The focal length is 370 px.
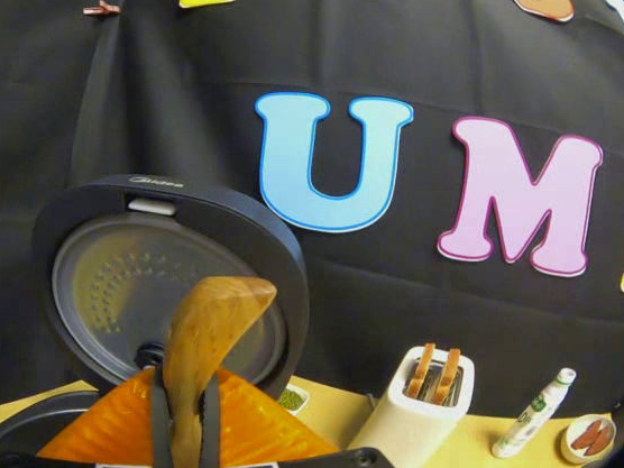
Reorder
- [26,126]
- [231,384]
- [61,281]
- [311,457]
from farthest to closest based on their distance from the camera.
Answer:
[26,126], [61,281], [231,384], [311,457]

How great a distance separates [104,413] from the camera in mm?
84

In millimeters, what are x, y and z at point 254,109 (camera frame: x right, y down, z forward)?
(-112, -303, 728)

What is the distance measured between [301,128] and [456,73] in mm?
381

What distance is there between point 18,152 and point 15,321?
505 mm

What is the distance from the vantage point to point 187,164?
28.33 inches

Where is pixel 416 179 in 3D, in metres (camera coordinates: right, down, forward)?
(0.218, -0.116, 0.698)

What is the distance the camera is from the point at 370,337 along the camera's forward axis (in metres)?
0.733

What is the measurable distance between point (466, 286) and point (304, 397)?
394 mm

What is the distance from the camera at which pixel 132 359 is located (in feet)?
0.917

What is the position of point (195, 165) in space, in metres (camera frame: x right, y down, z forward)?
(-0.245, -0.167, 0.726)

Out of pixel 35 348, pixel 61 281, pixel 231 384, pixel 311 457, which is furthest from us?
pixel 35 348

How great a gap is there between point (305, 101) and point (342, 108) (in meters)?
0.080

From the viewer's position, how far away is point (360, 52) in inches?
27.32

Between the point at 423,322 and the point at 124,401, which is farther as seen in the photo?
the point at 423,322

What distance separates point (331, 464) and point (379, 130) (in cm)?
70.9

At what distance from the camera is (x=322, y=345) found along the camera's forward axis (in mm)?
755

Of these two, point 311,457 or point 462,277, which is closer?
point 311,457

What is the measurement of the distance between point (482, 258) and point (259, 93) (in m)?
0.610

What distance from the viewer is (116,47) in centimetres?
65.1

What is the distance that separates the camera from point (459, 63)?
659mm

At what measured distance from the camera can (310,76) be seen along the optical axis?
2.342 feet
